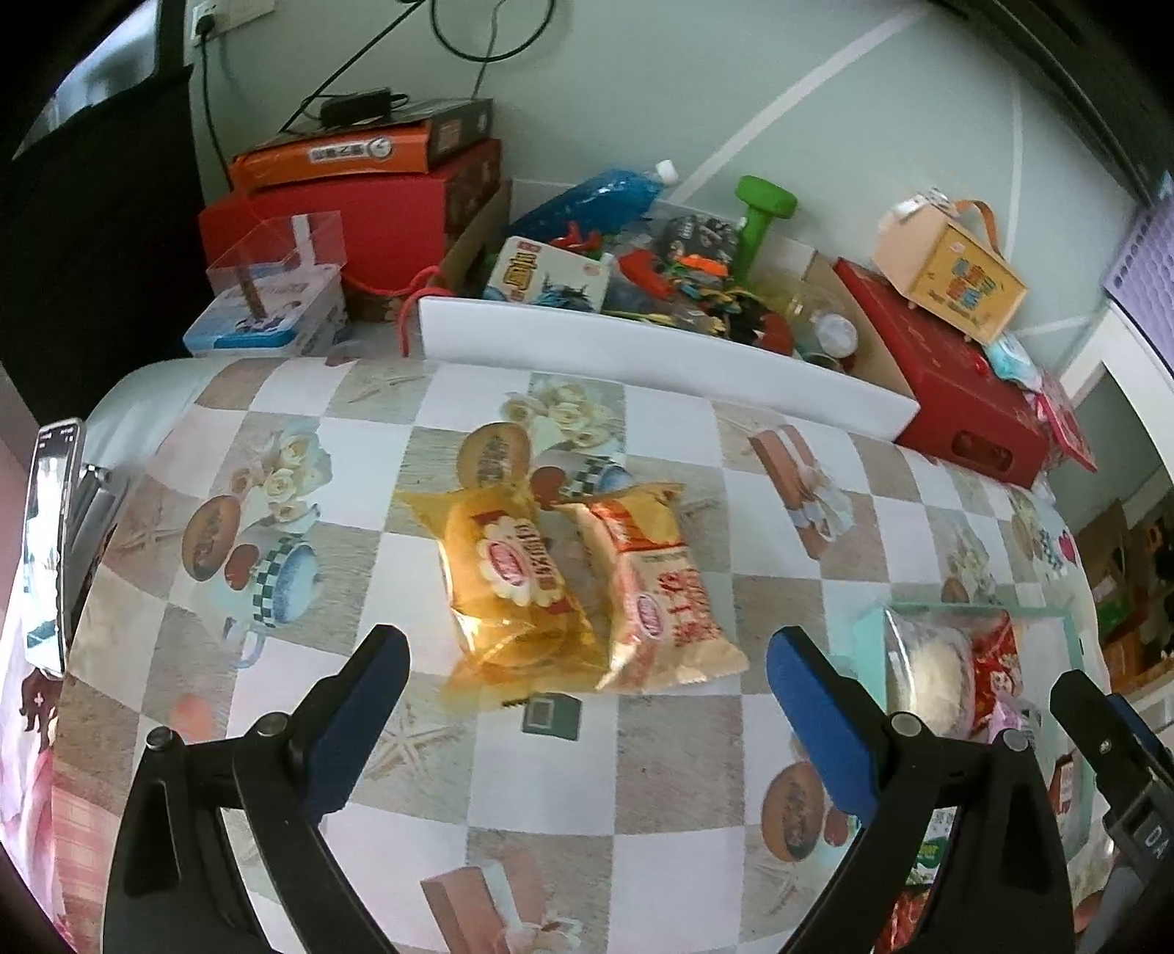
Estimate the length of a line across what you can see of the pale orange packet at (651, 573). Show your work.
Real span ≈ 9.1 cm
Edges: (634, 487), (674, 686)
Span in pixels = √((674 - 634)² + (686 - 487)²) = 203 px
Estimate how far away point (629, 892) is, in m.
0.14
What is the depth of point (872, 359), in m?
0.37
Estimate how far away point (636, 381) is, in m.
0.30
